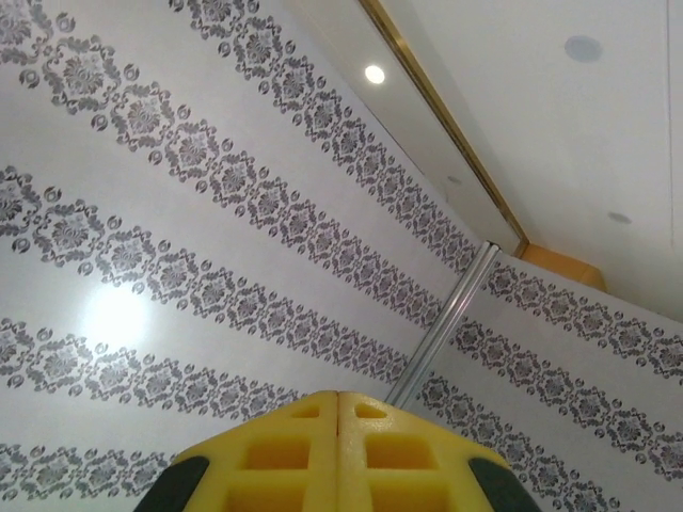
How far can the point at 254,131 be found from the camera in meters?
0.490

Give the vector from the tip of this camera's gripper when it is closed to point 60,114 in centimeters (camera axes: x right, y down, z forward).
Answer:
(-24.2, -16.2, 27.2)

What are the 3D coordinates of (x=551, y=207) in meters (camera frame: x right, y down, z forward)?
(1.623, -0.390, 3.125)

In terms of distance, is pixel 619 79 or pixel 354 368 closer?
pixel 354 368

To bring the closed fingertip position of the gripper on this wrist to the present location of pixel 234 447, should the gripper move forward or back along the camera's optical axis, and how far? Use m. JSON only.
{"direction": "back", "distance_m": 0.026}

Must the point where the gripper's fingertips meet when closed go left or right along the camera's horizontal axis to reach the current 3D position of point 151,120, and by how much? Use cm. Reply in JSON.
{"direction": "left", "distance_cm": 18.3}

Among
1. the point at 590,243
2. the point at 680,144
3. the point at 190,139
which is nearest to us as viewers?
the point at 190,139

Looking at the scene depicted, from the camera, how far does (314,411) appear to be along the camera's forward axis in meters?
0.083

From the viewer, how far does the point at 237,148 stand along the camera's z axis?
1.587 ft

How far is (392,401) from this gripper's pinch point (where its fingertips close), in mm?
838

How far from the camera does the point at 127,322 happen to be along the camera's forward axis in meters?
0.475

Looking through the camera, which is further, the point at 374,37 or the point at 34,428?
the point at 374,37

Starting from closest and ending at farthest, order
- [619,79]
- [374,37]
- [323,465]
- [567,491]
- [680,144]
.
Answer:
[323,465], [567,491], [619,79], [680,144], [374,37]

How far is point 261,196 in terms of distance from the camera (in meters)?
0.529

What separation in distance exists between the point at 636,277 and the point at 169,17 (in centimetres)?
395.8

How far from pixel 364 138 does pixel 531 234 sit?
12.044 feet

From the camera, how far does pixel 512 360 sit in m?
0.792

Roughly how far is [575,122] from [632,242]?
1.284 metres

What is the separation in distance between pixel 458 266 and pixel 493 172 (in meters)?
2.567

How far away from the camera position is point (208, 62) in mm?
429

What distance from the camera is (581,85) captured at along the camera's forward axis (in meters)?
1.873

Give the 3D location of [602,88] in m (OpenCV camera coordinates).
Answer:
(1.170, -0.749, 1.812)

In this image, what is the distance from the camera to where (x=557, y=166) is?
2.578m

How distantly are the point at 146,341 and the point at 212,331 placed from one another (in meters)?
0.085

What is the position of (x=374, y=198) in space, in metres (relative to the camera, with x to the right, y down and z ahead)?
(0.062, -0.094, 0.655)

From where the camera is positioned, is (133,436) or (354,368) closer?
(133,436)

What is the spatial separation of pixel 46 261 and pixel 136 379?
183 mm
